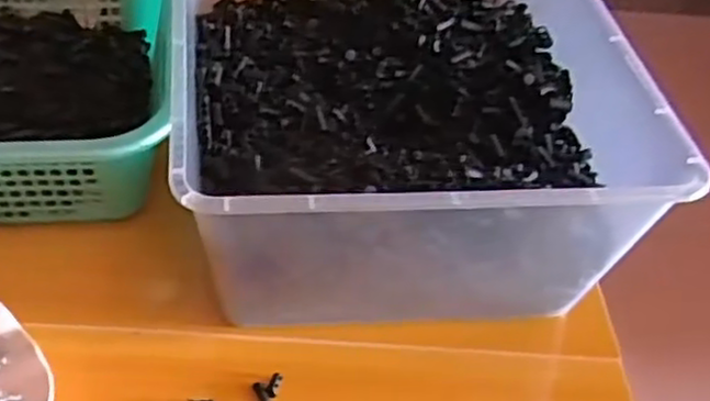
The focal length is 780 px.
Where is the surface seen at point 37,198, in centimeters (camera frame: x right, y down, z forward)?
(-22.0, -0.2, 52.5)

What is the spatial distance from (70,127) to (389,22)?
10.24 inches

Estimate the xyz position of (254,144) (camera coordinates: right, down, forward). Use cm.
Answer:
(-6.9, -3.8, 53.5)

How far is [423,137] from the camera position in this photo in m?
0.580

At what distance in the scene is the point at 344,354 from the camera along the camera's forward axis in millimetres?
507

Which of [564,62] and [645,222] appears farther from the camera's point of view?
[564,62]

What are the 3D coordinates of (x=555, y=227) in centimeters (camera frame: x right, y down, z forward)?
(11.6, 1.7, 47.6)

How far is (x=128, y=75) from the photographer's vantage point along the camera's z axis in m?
0.663

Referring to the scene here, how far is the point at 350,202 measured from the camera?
0.416 meters

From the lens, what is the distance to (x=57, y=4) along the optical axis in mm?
696

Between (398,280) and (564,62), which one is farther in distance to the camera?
(564,62)

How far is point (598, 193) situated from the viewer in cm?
43.5

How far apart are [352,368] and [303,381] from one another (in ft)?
0.111

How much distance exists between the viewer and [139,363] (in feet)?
1.566

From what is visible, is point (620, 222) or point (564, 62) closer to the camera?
point (620, 222)

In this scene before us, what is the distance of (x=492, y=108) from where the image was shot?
0.590 m

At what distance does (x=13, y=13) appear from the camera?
0.691m

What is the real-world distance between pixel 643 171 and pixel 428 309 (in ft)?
0.518

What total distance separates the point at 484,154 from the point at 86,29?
1.261 ft

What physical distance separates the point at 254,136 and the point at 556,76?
0.229 meters

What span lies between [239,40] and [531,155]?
0.227 meters
